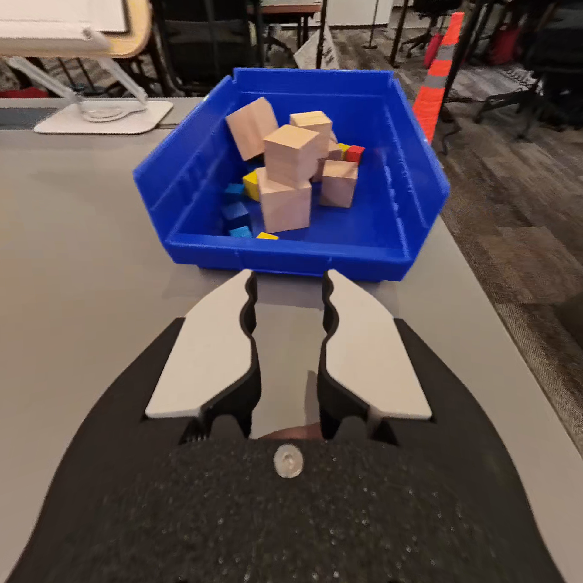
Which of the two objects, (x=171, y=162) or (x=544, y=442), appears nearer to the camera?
(x=544, y=442)

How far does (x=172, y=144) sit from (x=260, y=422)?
23.1 cm

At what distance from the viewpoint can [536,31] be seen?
5.479 ft

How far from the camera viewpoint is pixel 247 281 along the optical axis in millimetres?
114

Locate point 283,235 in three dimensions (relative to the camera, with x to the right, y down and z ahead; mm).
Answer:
(-10, -64, 280)

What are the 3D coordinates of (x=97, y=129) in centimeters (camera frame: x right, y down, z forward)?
(-36.1, -30.1, 45.5)

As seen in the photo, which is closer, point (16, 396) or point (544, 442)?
point (544, 442)

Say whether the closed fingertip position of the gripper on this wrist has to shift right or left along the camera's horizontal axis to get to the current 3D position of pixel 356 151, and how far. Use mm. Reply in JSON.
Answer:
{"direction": "right", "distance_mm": 96}

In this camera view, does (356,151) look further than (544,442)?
Yes

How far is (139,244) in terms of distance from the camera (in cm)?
27.6

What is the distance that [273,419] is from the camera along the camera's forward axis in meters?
0.169

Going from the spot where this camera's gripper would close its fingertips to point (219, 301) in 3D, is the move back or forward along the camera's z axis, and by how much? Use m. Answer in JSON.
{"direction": "back", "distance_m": 0.043}

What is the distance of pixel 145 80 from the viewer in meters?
2.428

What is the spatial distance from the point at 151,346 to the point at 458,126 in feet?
9.332

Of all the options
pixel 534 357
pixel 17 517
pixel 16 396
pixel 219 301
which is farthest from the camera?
pixel 534 357

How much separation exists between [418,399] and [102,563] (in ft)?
0.229

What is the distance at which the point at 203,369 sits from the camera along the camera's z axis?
0.237ft

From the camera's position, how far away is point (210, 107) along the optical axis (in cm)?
26.8

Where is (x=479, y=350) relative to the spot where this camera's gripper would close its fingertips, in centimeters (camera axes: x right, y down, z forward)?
(15.2, 5.8, 5.4)

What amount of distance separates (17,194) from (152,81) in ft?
10.141

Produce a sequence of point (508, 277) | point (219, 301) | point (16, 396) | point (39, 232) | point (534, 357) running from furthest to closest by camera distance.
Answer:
point (508, 277) → point (534, 357) → point (39, 232) → point (16, 396) → point (219, 301)

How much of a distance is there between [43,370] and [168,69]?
1.839 meters

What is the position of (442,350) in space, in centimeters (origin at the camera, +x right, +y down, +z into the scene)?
(12.3, 4.8, 19.8)

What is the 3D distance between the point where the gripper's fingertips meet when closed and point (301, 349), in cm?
8.1

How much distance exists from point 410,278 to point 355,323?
182 millimetres

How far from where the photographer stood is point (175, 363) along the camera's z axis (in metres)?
0.074

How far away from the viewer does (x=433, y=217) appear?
6.52 inches
